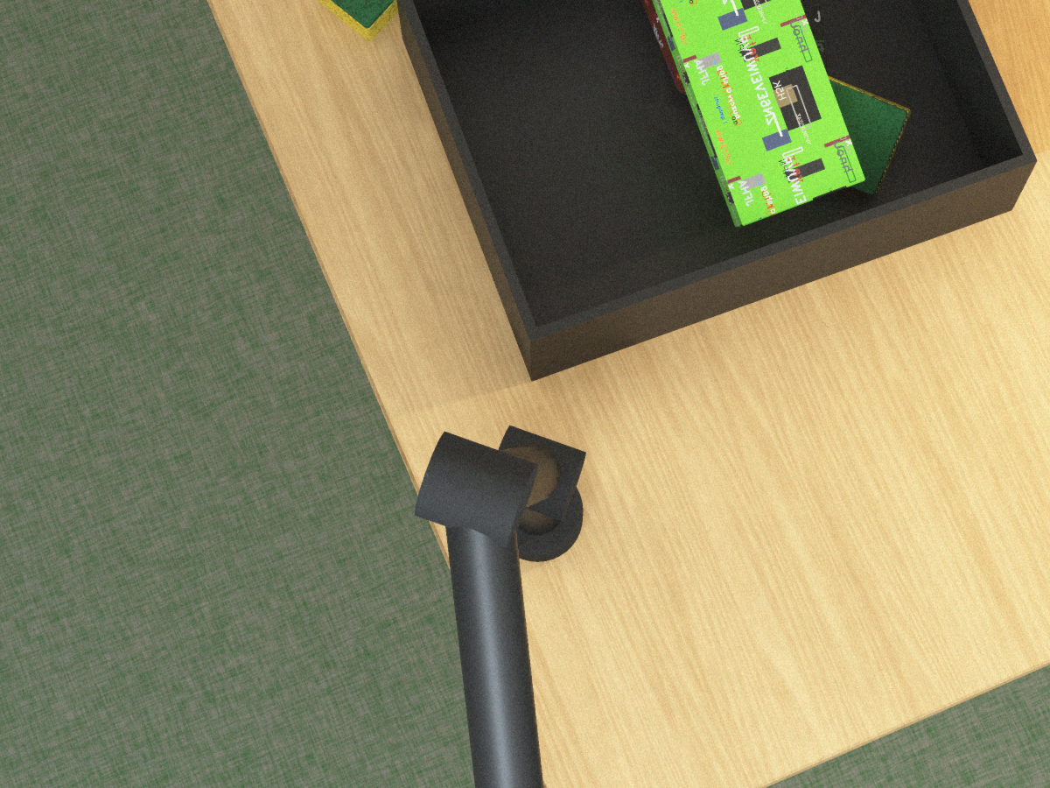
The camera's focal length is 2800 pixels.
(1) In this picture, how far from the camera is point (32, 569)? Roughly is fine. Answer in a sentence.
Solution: I'd estimate 277 cm.
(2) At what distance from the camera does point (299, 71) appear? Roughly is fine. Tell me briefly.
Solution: 222 cm from the camera.
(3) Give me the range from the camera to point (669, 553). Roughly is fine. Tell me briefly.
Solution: 213 cm, roughly.
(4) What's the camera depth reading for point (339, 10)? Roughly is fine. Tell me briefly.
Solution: Depth: 221 cm.
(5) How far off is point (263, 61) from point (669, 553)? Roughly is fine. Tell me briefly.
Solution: approx 51 cm
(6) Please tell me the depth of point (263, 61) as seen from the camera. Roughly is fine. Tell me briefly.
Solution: Maybe 223 cm.
